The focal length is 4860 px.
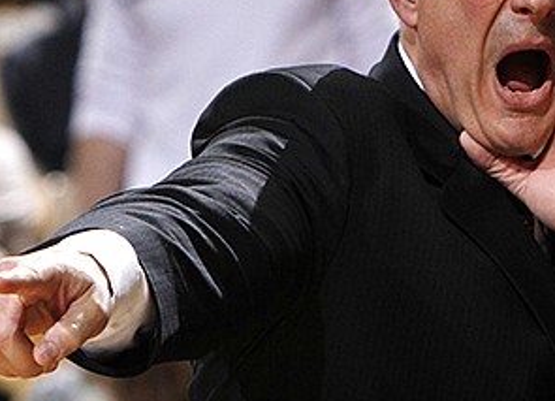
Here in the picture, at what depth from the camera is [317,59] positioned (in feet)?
37.6

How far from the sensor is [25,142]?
52.8 feet

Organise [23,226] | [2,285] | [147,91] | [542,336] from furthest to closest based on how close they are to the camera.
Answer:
[23,226]
[147,91]
[542,336]
[2,285]

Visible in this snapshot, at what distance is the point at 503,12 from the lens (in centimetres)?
548

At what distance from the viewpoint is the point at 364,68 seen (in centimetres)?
1132

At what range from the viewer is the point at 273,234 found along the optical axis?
508 centimetres

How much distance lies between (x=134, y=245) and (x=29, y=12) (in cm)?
1239

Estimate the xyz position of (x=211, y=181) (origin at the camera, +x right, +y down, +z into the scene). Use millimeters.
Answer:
(-69, -20, 5124)

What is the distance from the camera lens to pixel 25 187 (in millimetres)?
14475

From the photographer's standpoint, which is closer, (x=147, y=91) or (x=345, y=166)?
(x=345, y=166)

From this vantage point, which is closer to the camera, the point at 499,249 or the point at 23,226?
the point at 499,249

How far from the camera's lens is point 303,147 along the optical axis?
5.31 metres

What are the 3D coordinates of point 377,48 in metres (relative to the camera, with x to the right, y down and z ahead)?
(0.23, -0.35, 11.25)

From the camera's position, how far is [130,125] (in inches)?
474

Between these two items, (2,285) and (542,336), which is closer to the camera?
(2,285)

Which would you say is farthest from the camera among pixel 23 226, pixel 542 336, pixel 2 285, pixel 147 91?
pixel 23 226

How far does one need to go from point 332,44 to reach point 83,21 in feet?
16.1

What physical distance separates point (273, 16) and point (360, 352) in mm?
6270

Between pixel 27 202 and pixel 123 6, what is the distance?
8.28 feet

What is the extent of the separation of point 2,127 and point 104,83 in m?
2.94

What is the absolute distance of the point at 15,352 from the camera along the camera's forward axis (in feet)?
14.8

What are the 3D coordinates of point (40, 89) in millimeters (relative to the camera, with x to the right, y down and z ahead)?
(-786, -368, 16145)

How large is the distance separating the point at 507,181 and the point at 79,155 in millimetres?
6769
